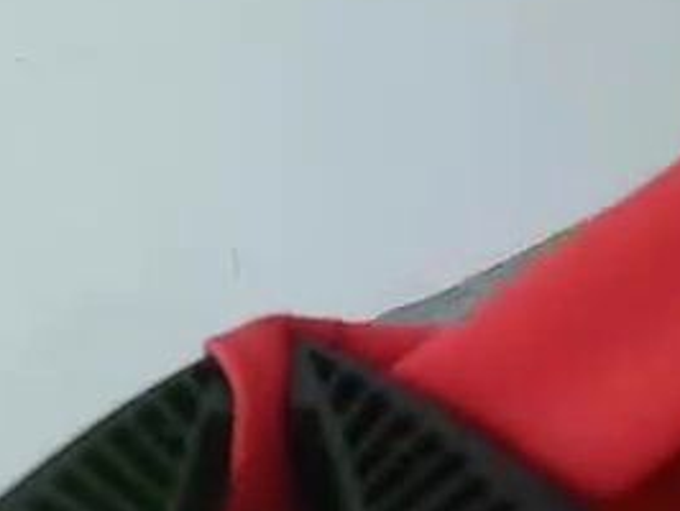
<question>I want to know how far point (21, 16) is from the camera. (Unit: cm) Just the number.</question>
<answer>47.6</answer>
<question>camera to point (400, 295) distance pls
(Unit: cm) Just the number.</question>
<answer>54.4</answer>
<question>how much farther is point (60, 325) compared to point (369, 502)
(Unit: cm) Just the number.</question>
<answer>45.3</answer>
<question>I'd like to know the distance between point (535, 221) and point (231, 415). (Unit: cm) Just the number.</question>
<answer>41.1</answer>
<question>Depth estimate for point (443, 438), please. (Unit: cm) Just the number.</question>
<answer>11.1</answer>
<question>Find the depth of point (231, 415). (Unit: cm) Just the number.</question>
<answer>12.4</answer>
